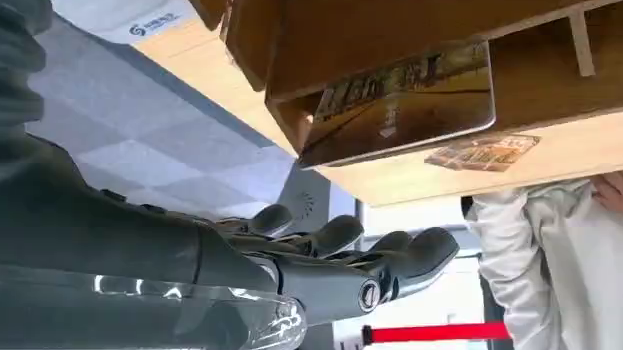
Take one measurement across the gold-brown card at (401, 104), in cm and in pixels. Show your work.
Physical size ≈ 5.4 cm
Edge pixels: (310, 129), (492, 80)
Size in the image = √((492 − 310)² + (129 − 80)²) = 188 px
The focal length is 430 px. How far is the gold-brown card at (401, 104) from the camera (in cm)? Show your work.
Distance from the camera = focal length × physical size ÷ size in the image = 430 × 5.4 ÷ 188 = 12.4 cm
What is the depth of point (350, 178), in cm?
53.2
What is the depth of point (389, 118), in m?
0.117
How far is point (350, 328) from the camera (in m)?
1.263
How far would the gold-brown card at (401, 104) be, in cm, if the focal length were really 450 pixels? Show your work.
Distance from the camera = focal length × physical size ÷ size in the image = 450 × 5.4 ÷ 188 = 12.9 cm
